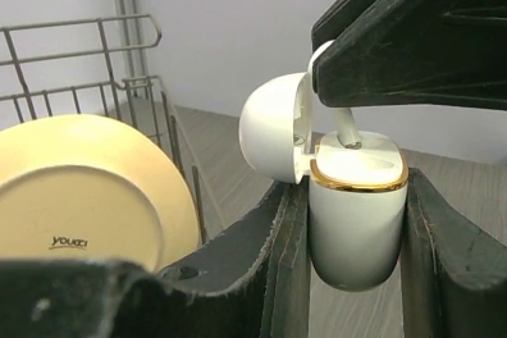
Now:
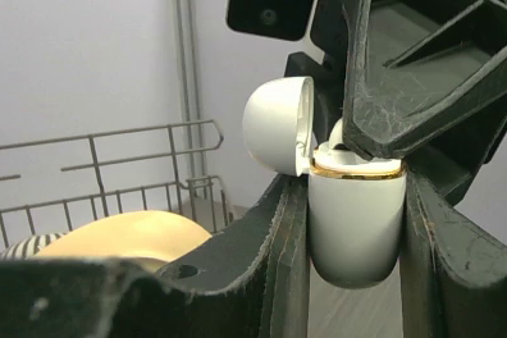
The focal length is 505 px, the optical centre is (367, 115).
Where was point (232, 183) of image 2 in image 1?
[172, 84]
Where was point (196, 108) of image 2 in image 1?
[130, 0]
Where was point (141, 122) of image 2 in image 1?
[67, 14]
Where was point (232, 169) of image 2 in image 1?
[173, 69]
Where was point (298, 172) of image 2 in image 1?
moved
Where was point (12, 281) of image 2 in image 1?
on the gripper
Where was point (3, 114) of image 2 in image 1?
out of view
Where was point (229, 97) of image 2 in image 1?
out of view
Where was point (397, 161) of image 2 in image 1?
moved
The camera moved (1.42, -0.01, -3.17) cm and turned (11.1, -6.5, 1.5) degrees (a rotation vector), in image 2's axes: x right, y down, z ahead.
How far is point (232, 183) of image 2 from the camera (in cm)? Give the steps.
In image 1: (172, 84)
Lens distortion: small
Without the rotation = (172, 84) rotated by (-11.1, 6.5, -1.5) degrees = (235, 186)
Shift in x = 235 - 232 = 3 px, too small to triangulate
Depth ~ 100.8 cm
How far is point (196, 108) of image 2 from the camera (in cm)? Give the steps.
In image 1: (130, 0)
Lens distortion: small
Without the rotation = (130, 0) rotated by (-11.1, 6.5, -1.5) degrees = (200, 108)
Shift in x = 200 - 196 = 4 px, too small to triangulate
Depth ~ 99.6 cm
